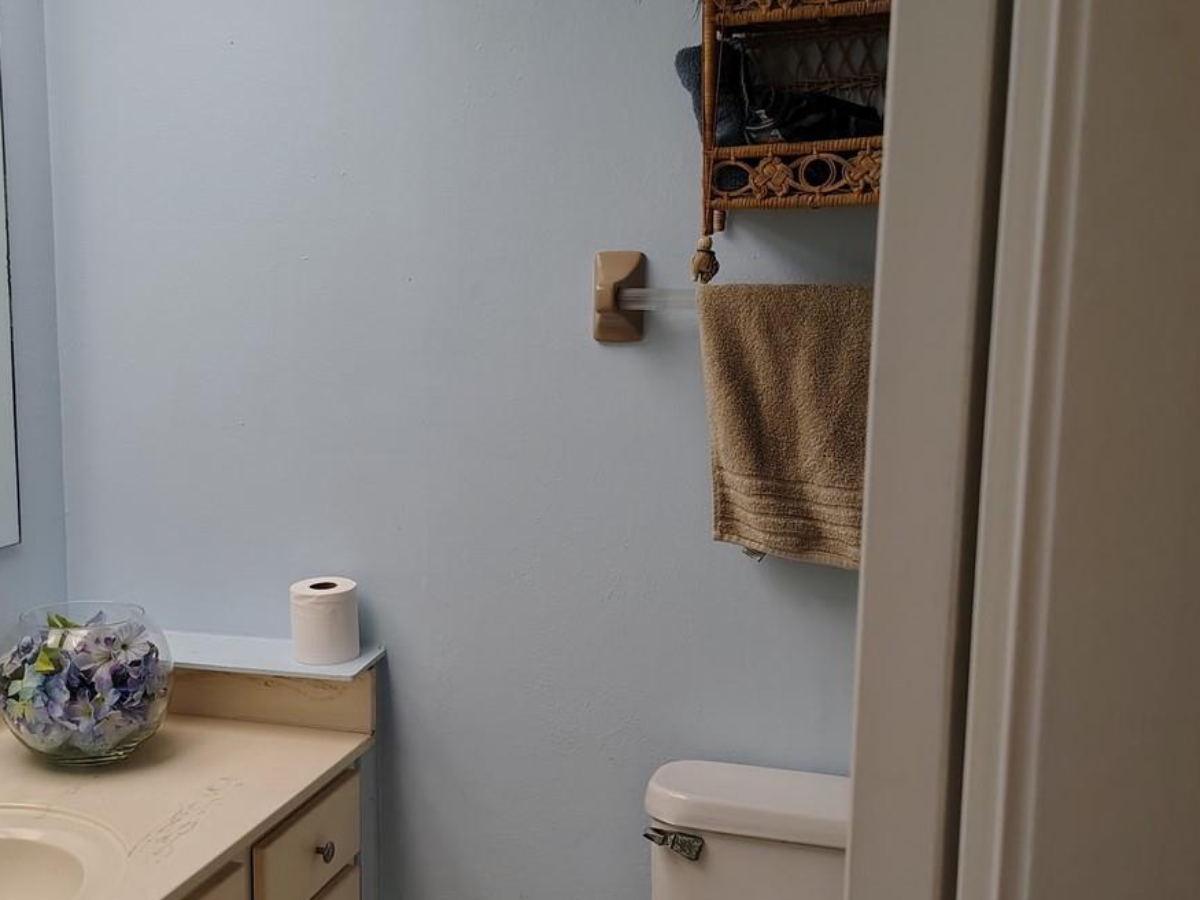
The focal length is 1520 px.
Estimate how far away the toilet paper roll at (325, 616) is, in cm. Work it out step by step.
Edges: (324, 576), (324, 666)
True size ≈ 13.7 cm
Apparent size = 666 - 576 = 90 px
Distance = focal length * true size / apparent size = 1520 * 13.7 / 90 = 231.4 cm
